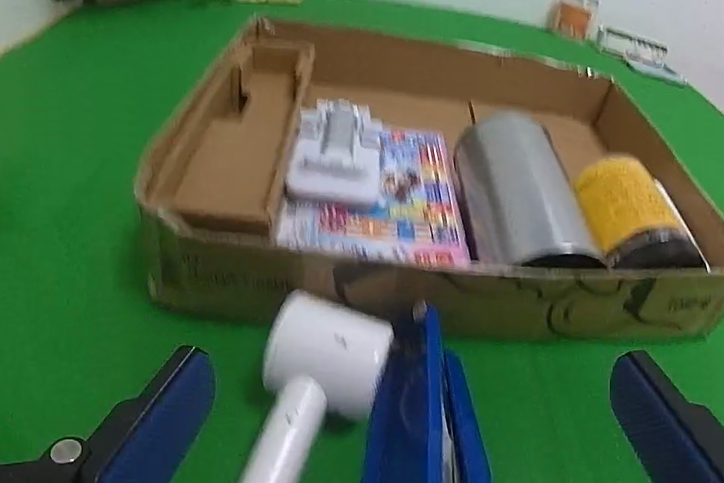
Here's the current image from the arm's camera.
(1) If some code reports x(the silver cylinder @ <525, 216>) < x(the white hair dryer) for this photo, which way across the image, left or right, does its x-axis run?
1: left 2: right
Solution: 1: left
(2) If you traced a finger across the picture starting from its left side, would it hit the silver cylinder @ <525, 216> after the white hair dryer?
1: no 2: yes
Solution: 2: yes
